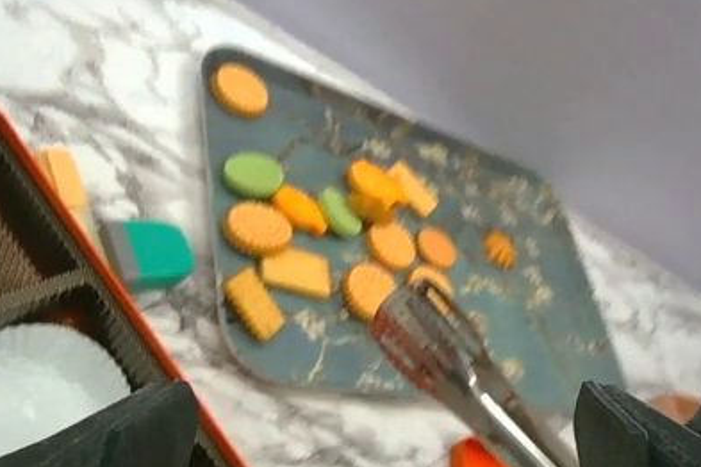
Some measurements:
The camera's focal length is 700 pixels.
Query: Suppose a haze effect is added that grows stronger toward the bottom of the picture; which of the paper cup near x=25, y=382 or the round orange cookie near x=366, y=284 looks hazier?
Result: the paper cup
Query: To touch the paper cup, would the camera have to travel farther than the round orange cookie is from it?
Result: no
Query: Trimming a strip off just one side edge, which side, left or right, would you crop to cut out the round orange cookie but keep the paper cup?
Result: right
Query: If I poke the paper cup on its left side, will it slide toward the centre of the photo?
Result: yes
Query: If depth keying removed only the more distant of the round orange cookie and the paper cup, would the paper cup disappear from the picture?
Result: no
